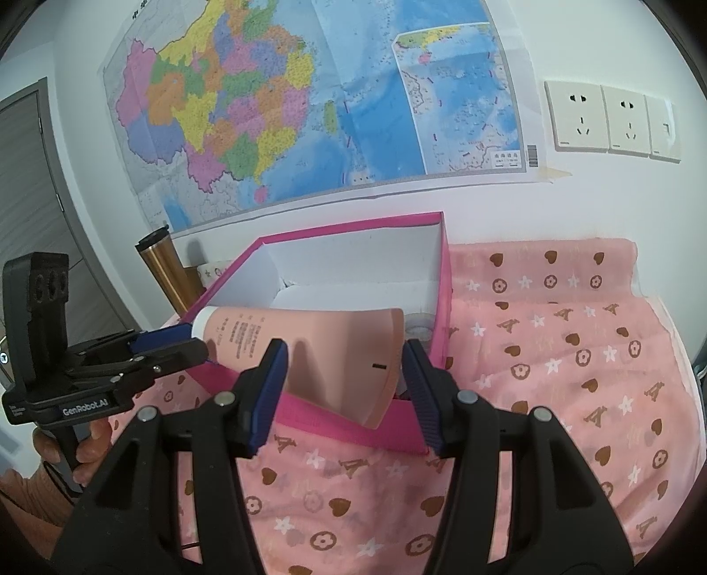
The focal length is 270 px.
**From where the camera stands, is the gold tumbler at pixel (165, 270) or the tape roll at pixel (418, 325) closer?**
the tape roll

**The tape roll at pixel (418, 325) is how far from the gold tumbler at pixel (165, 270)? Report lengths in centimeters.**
approx. 49.1 centimeters

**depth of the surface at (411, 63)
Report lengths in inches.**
approx. 9.4 inches

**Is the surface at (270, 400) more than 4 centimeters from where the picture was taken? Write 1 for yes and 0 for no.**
1

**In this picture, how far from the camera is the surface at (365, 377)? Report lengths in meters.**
approx. 0.117 meters

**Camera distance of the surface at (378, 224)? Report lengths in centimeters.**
approx. 34.2 centimeters

